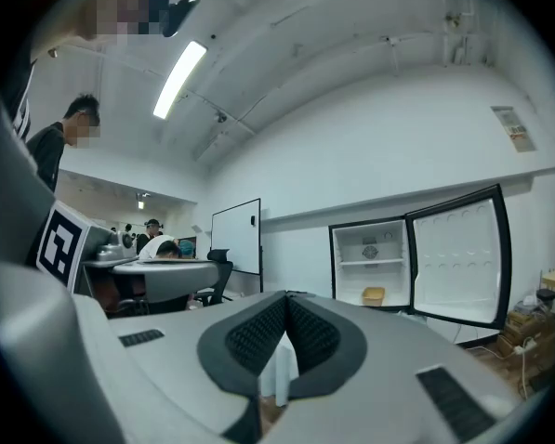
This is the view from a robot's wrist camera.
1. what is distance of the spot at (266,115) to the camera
From the viewpoint of this photo, the spot at (266,115) is 1.880 meters away.
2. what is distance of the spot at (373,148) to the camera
From the viewpoint of this photo, the spot at (373,148) is 1.055 meters away.
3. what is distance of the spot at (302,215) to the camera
From the viewpoint of this photo, the spot at (302,215) is 1.518 meters away.
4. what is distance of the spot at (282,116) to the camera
From the viewpoint of this photo, the spot at (282,116) is 1.884 meters away.
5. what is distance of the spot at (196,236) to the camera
From the viewpoint of this photo, the spot at (196,236) is 3.089 meters away.
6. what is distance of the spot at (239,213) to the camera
From the viewpoint of this photo, the spot at (239,213) is 1.880 meters away.
